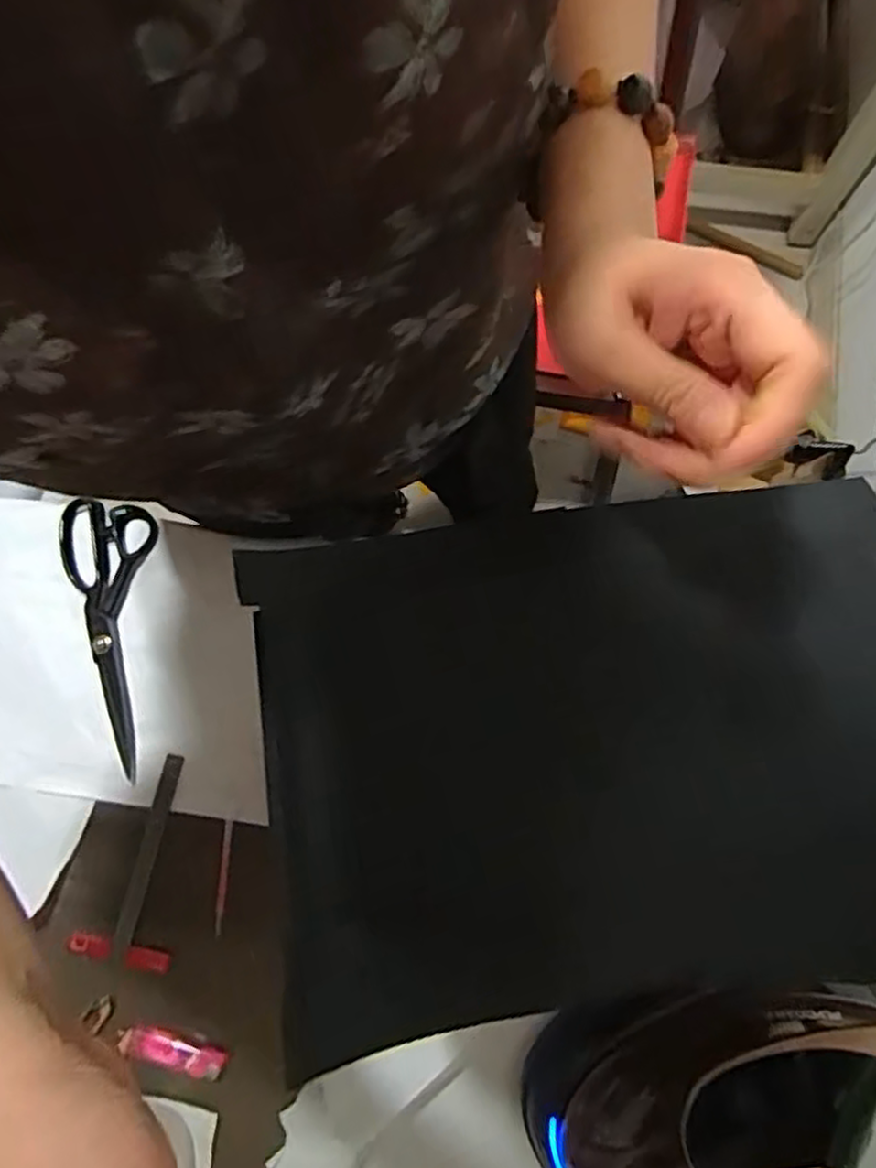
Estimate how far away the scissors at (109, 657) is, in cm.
62.8
